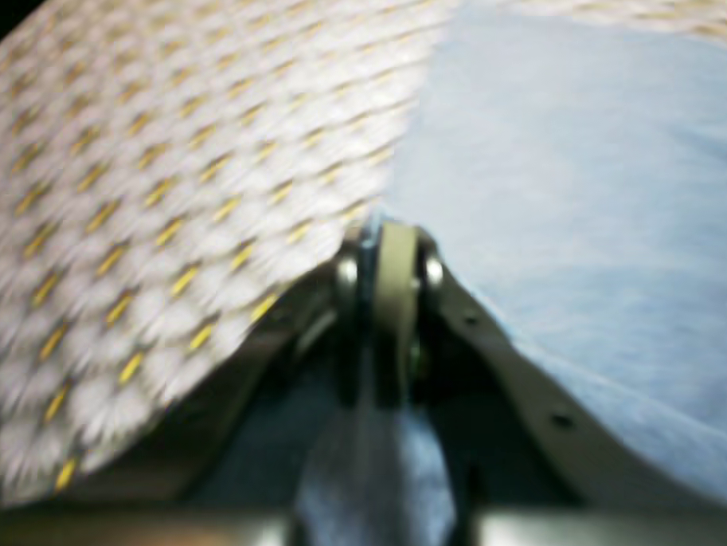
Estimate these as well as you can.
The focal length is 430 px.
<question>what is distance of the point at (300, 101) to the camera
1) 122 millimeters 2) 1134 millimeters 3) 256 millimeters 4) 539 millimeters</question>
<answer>3</answer>
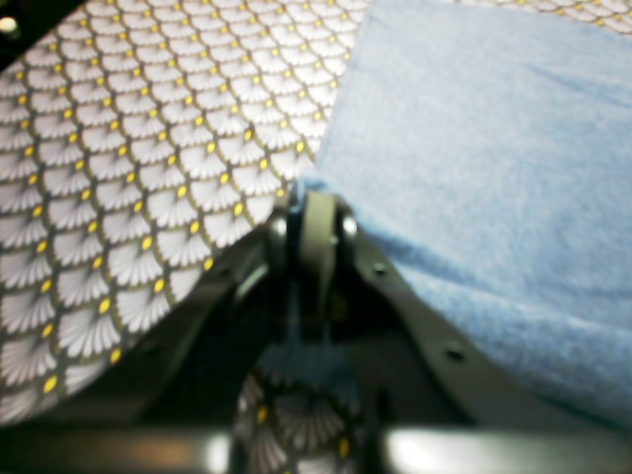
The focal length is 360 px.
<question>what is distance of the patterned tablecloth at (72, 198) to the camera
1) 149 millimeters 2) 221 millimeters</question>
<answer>2</answer>
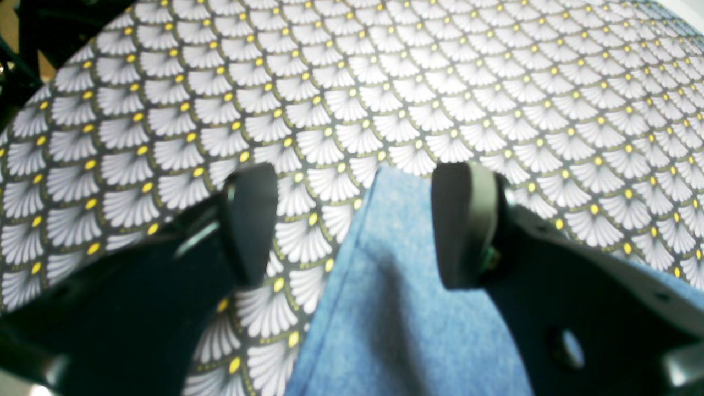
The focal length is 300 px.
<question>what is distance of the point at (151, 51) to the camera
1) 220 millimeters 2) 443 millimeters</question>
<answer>1</answer>
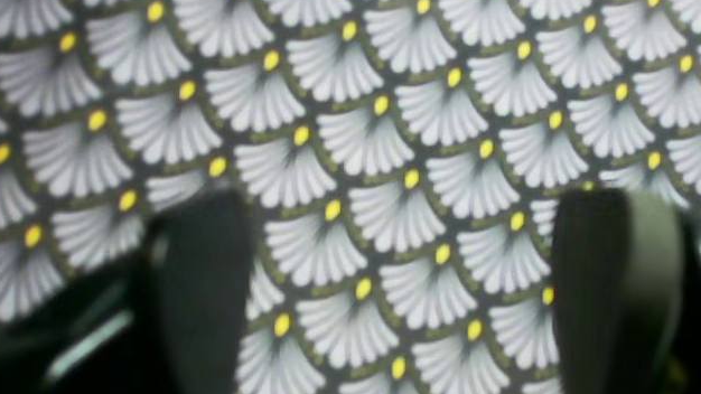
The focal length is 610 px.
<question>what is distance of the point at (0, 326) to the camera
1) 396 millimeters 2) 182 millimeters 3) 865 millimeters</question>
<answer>2</answer>
